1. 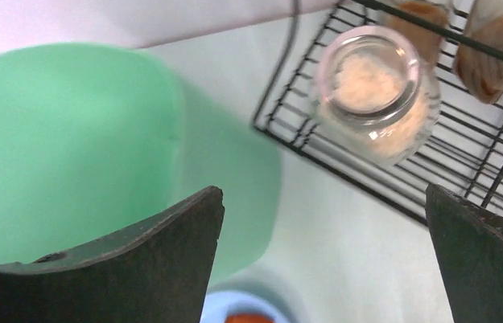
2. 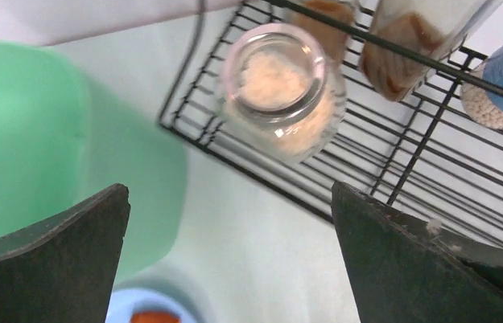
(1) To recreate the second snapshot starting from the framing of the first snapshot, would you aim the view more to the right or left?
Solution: right
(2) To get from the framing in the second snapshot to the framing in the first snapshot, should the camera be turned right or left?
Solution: left
